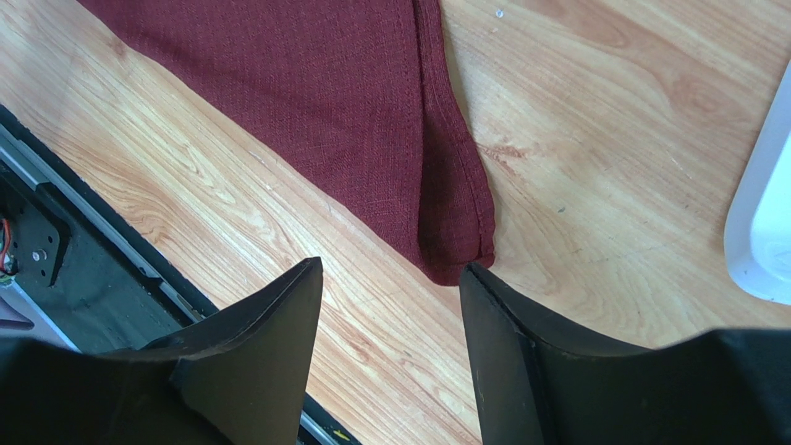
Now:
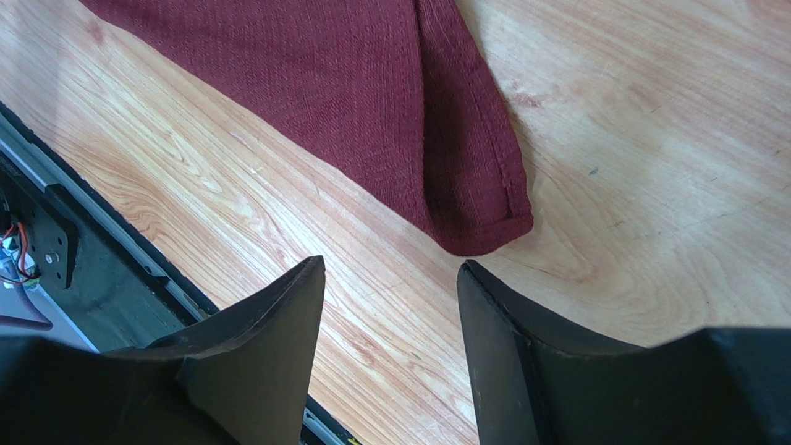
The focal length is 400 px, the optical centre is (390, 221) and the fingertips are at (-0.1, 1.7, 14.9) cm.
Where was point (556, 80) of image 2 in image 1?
[537, 139]
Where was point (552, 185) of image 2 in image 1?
[529, 218]
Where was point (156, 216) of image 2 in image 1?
[162, 221]
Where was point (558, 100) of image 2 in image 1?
[538, 154]
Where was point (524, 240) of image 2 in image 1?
[505, 260]
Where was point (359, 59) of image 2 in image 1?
[372, 122]
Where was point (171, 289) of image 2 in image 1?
[165, 290]
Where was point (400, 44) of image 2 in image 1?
[406, 116]
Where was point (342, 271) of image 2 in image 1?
[346, 279]
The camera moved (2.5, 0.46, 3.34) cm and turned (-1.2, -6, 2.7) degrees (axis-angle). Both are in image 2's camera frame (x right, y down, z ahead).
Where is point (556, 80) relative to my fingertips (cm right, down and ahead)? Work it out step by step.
Match in image 1: (537, 139)
Lens distortion: small
Corrected for the turn = (537, 139) rotated by (1.2, 6, -2.7) degrees = (583, 118)
Parallax in y = 118 - 80 = 38 px
Pixels from centre = 118 - 221 = -103 px
Depth = (focal length * move down - pixels from centre * move ahead) / parallax = (400 * 0.46 - (-103) * 3.34) / 38 = (184 - (-344.02)) / 38 = 528.02 / 38 = 13.9 cm
Right of the camera = (x - centre x) * depth / focal length = (556 - 390) * 13.9 / 400 = 5.8 cm
Down from the camera = (y - centre y) * depth / focal length = (80 - 221) * 13.9 / 400 = -4.9 cm
From the fingertips = (right, down, depth) - fingertips = (5.8, -4.9, 13.9) - (-0.1, 1.7, 14.9) = (5.9, -6.6, -1.0) cm
Between the fingers? no
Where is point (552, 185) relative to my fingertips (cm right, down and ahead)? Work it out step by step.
Match in image 1: (529, 218)
Lens distortion: small
Corrected for the turn = (529, 218) rotated by (1.2, 6, -2.7) degrees = (577, 201)
Parallax in x = 577 - 552 = 25 px
Pixels from centre = 577 - 390 = 187 px
Depth = (focal length * move right - pixels from centre * move ahead) / parallax = (400 * 2.5 - 187 * 3.34) / 25 = (1000 - 624.58) / 25 = 375.42 / 25 = 15.0 cm
Right of the camera = (x - centre x) * depth / focal length = (552 - 390) * 15.0 / 400 = 6.1 cm
Down from the camera = (y - centre y) * depth / focal length = (185 - 221) * 15.0 / 400 = -1.4 cm
From the fingertips = (right, down, depth) - fingertips = (6.1, -1.4, 15.0) - (-0.1, 1.7, 14.9) = (6.2, -3.1, 0.1) cm
Between the fingers? no
